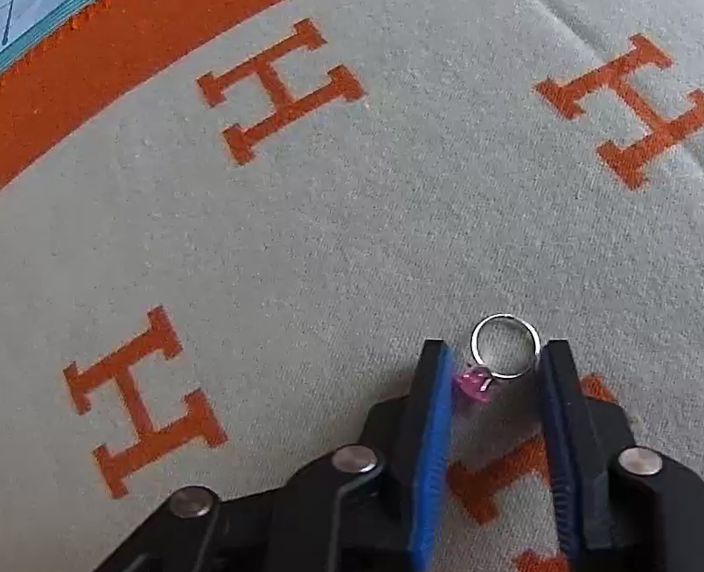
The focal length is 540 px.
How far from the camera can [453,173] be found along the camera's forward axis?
143 millimetres

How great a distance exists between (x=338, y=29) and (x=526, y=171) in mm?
83

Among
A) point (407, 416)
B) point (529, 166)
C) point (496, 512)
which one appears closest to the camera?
point (407, 416)

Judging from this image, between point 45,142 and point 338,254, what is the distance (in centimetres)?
14.0

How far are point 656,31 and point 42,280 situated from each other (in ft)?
0.744

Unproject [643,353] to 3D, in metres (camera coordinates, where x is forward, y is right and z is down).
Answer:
(0.118, 0.070, 0.018)

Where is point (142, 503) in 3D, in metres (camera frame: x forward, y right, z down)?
(0.139, -0.063, 0.062)

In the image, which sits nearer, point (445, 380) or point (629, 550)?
point (629, 550)

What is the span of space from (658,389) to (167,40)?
20.5cm

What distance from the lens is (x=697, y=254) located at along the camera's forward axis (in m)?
0.120

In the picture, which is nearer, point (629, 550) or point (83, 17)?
point (629, 550)

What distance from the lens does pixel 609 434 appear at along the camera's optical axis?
85mm

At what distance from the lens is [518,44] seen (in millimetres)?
151

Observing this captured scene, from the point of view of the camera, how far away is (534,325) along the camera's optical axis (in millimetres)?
127

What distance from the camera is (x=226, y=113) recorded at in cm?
16.8

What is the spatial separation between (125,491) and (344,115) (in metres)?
0.130

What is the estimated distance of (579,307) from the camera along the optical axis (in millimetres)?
125

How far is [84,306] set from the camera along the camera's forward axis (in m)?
0.161

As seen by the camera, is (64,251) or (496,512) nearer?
(496,512)

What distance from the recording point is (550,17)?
15.2cm

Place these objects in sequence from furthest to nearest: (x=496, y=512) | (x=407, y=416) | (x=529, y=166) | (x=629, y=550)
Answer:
(x=529, y=166) → (x=496, y=512) → (x=407, y=416) → (x=629, y=550)

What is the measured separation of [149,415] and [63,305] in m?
0.051

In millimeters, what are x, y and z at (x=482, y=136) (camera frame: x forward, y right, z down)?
(145, 36, -42)
